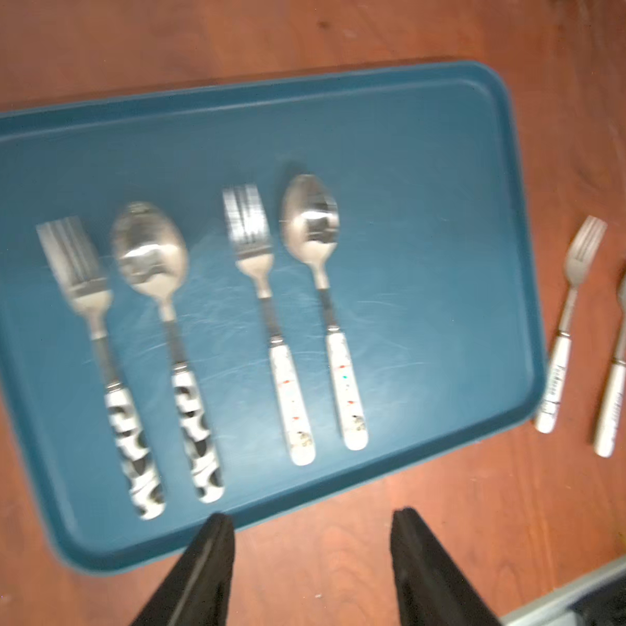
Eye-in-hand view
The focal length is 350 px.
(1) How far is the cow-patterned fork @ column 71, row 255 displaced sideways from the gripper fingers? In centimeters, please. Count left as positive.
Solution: +14.9
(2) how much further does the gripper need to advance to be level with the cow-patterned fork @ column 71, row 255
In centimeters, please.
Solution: 14.2
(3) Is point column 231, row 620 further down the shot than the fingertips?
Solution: yes
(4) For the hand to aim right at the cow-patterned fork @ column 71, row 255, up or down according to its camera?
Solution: up
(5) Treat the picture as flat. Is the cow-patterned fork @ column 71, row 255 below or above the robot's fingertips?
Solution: above
